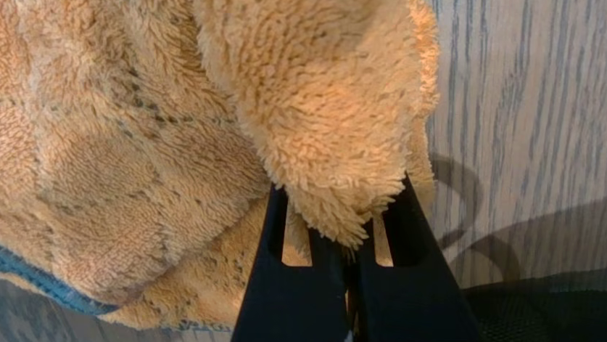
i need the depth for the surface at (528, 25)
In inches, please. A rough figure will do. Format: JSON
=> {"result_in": 6}
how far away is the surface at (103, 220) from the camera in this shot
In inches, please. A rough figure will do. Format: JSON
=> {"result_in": 5}
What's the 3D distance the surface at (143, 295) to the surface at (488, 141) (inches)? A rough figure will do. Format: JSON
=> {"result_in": 5}
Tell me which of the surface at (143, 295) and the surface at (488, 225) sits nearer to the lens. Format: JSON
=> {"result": "surface at (143, 295)"}
